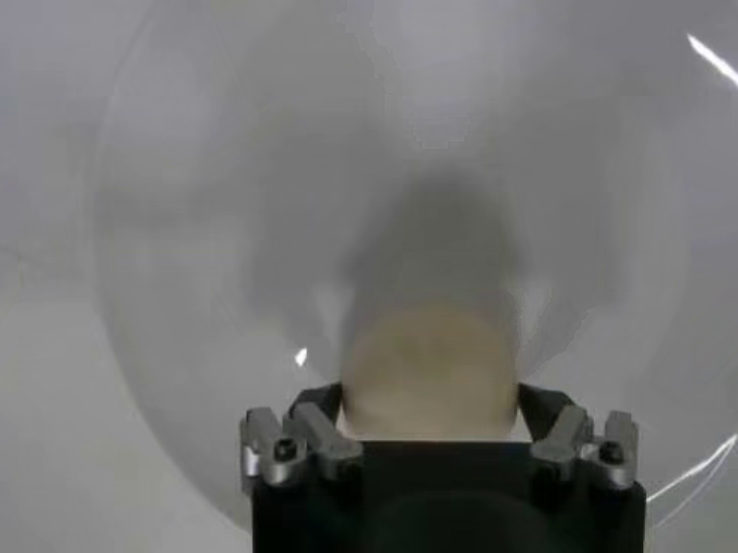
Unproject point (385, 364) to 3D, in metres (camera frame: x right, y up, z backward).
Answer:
(0.008, -0.041, -0.233)

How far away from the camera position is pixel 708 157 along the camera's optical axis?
228 mm

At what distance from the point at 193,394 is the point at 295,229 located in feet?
0.296

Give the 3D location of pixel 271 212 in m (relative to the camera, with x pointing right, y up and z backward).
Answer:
(-0.045, 0.030, -0.236)

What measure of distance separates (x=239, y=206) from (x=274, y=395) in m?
0.092

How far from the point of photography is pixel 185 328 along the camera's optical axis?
0.235m

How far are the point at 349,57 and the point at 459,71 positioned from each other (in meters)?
0.051

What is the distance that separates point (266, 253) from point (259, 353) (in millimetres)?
48

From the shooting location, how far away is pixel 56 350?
0.813 ft

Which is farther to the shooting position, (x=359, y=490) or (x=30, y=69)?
(x=30, y=69)

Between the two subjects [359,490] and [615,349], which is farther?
[615,349]

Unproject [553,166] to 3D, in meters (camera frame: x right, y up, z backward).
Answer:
(0.090, 0.054, -0.232)

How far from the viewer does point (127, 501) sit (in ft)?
0.825

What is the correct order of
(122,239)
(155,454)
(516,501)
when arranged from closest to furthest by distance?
(516,501) < (122,239) < (155,454)

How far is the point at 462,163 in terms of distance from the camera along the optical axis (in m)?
0.233

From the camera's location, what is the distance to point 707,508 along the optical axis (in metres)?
0.245

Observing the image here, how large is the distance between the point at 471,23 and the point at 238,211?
13.9 centimetres

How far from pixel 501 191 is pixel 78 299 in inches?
8.25

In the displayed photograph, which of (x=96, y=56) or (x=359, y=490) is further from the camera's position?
(x=96, y=56)

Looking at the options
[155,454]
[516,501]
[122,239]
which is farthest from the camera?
[155,454]

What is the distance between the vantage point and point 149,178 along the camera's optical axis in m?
0.226

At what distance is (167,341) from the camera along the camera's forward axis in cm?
23.3

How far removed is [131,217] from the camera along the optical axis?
226 mm
